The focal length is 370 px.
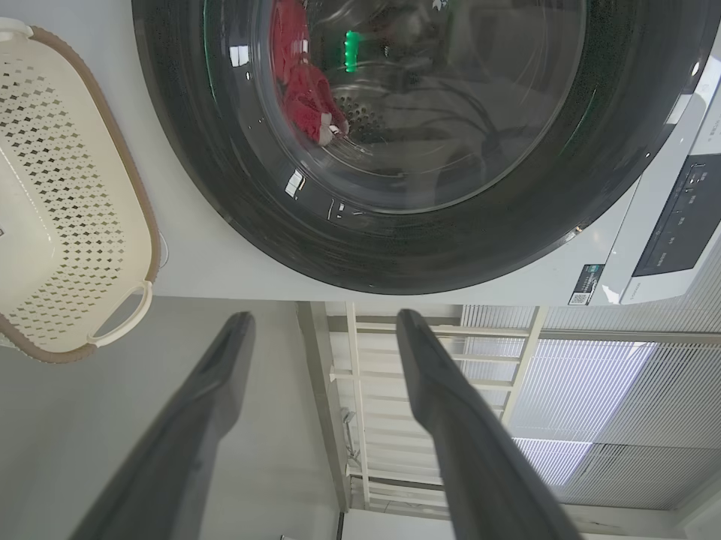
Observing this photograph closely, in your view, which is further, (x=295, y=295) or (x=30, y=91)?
(x=295, y=295)

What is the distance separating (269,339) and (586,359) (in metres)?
1.460

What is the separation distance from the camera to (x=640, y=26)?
1.009ft

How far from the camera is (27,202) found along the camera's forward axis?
16.72 inches

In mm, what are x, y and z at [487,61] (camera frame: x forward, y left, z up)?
(403, -133, 220)

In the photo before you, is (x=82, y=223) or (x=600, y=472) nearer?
(x=82, y=223)

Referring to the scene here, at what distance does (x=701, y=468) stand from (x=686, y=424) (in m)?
0.540

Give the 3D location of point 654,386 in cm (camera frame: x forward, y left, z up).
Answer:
(182.4, -142.6, -56.8)

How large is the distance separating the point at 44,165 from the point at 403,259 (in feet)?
1.526

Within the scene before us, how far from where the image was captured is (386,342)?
1853mm

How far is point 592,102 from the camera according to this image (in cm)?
35.0

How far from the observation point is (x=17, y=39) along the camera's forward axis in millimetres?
300

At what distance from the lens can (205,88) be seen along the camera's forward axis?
359 mm

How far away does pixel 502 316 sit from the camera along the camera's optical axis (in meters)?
1.652

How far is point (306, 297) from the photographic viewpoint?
54.8cm

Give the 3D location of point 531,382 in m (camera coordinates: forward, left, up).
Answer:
(1.888, -0.863, -0.575)

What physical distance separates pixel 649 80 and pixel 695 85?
34mm

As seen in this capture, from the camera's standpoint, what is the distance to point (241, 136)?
0.390 metres

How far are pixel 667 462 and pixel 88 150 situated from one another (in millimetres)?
3078

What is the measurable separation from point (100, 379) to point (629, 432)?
2534 millimetres

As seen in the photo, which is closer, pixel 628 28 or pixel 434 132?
pixel 628 28

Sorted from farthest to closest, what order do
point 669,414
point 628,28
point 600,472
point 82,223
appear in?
point 600,472, point 669,414, point 82,223, point 628,28

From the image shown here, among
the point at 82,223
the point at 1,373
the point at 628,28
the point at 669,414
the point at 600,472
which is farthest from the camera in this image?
the point at 600,472
